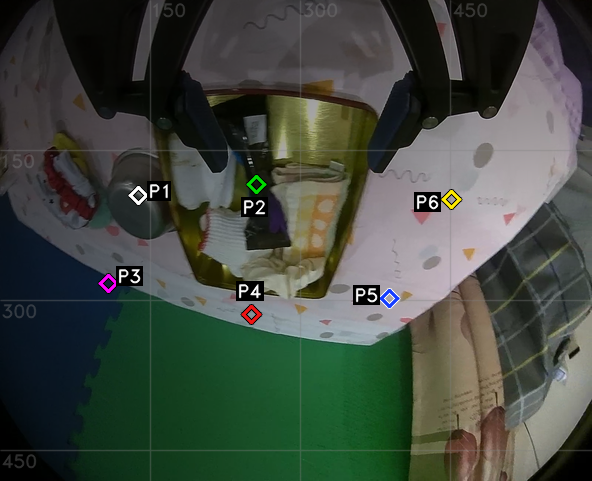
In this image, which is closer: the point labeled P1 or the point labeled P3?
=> the point labeled P1
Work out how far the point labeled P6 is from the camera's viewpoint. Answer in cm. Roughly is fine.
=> 23 cm
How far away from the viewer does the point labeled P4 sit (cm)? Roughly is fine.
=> 43 cm
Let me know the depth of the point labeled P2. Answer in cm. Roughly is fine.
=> 19 cm
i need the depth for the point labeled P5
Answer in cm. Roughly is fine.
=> 37 cm
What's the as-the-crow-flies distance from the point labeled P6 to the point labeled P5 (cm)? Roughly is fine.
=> 22 cm
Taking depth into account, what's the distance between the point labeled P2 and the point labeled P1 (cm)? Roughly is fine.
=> 13 cm
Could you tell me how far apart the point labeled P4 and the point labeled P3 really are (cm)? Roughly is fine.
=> 36 cm
